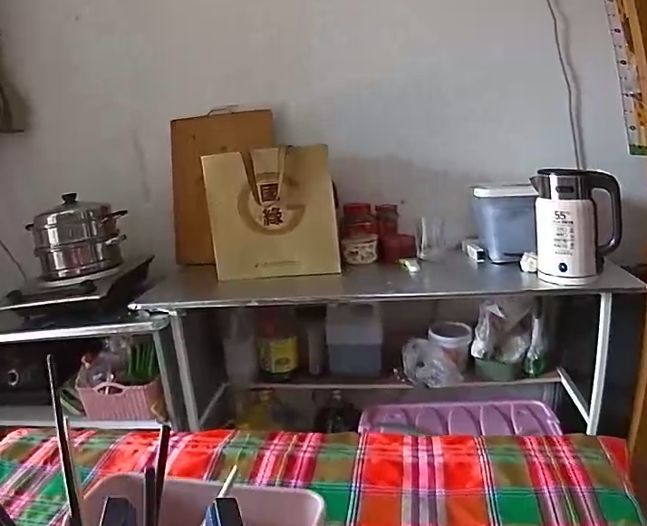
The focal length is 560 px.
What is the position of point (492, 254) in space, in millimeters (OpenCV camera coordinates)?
(448, -37, 1427)

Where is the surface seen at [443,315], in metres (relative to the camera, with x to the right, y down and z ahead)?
(0.358, 0.140, 1.626)

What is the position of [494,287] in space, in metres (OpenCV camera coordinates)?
(0.385, 0.039, 1.213)

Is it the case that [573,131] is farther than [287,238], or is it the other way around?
[573,131]

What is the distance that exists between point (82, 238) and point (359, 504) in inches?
45.31

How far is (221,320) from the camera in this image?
1558mm

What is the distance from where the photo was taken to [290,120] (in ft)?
5.273

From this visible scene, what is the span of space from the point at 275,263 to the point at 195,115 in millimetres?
560

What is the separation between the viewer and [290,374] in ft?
5.252

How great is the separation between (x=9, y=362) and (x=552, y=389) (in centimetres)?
160.1

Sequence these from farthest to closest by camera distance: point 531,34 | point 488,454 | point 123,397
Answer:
point 531,34 > point 123,397 > point 488,454

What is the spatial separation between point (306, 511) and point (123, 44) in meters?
1.645

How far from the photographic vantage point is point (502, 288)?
46.87 inches

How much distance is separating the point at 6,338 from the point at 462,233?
51.05 inches

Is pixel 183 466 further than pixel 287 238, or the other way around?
pixel 287 238

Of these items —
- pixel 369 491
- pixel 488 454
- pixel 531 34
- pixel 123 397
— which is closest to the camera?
pixel 369 491

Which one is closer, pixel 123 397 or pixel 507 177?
pixel 123 397

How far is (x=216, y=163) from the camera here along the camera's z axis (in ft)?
4.411

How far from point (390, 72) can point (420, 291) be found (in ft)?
2.294

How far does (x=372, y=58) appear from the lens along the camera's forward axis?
155.2 centimetres

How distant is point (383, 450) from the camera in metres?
0.597

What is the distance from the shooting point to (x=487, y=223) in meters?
1.409

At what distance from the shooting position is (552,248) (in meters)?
1.170
